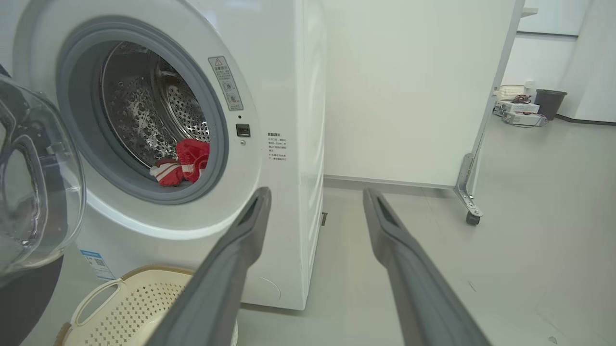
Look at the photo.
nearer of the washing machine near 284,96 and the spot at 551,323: washing machine near 284,96
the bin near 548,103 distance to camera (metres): 2.12
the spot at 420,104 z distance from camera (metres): 0.81
